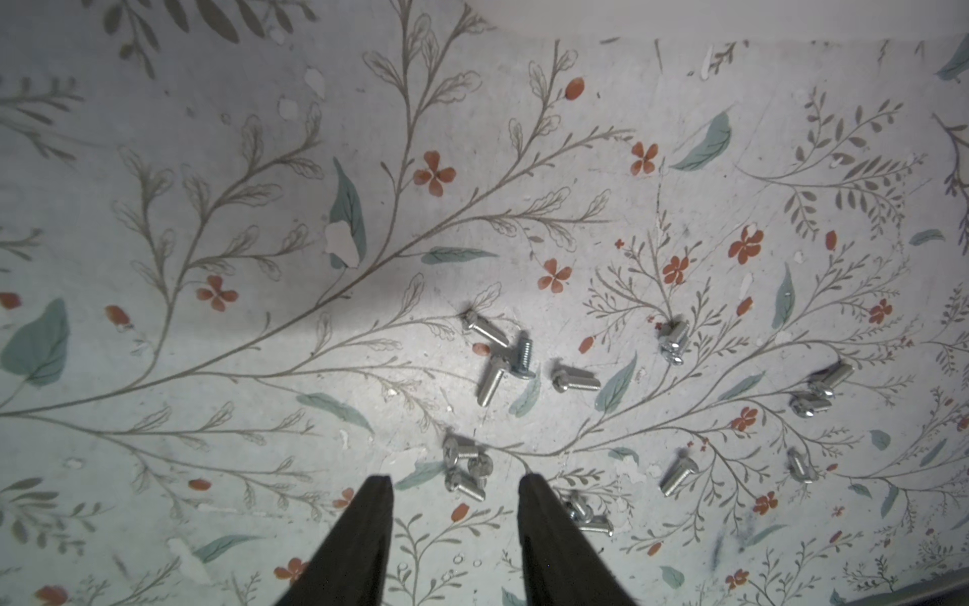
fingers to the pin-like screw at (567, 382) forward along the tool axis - 2.4 inches
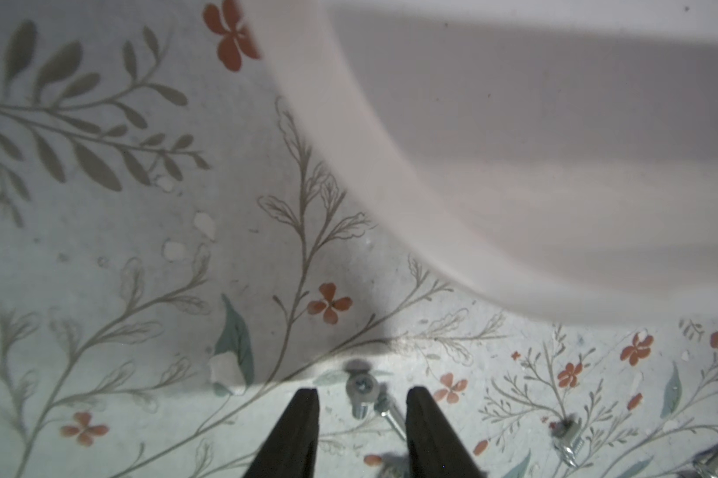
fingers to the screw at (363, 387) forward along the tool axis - 0.4 inches
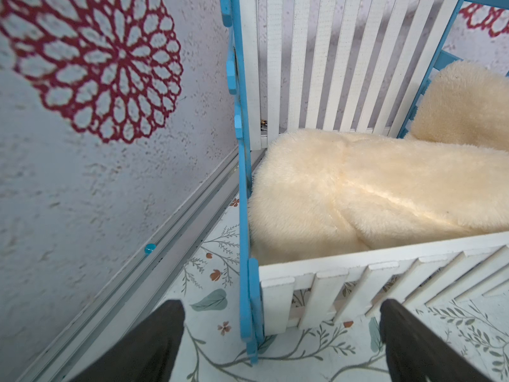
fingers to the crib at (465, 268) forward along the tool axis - 1.7 inches
